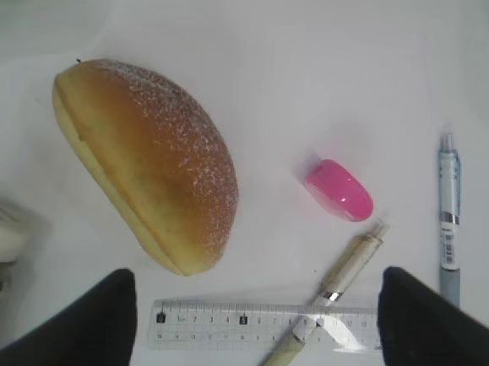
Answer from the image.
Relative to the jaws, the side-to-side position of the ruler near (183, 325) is 43 millimetres left.
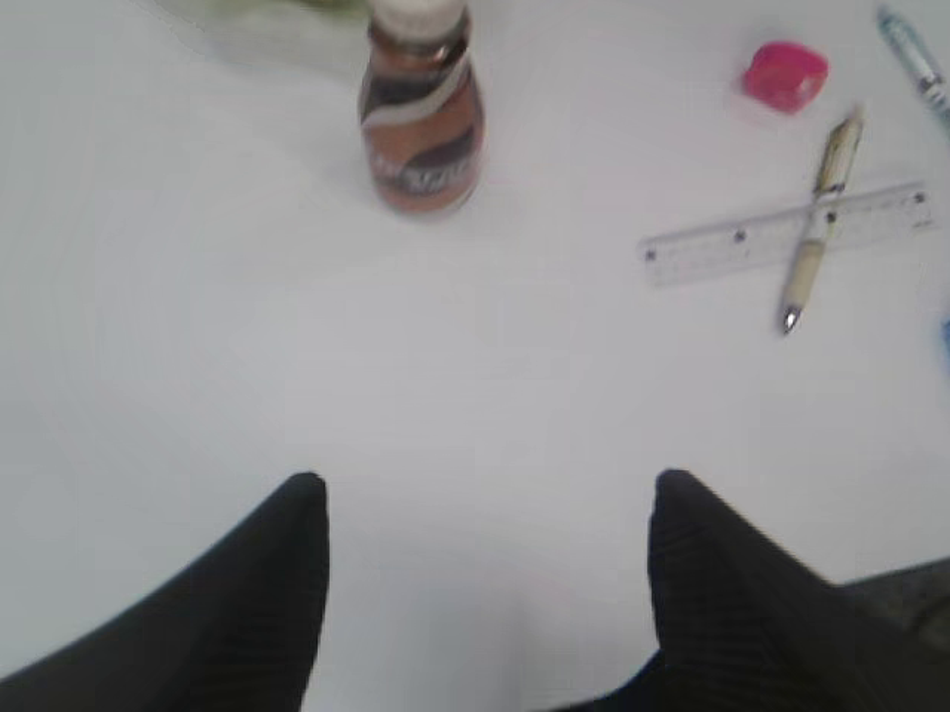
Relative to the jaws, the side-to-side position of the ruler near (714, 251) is 127 millimetres right.
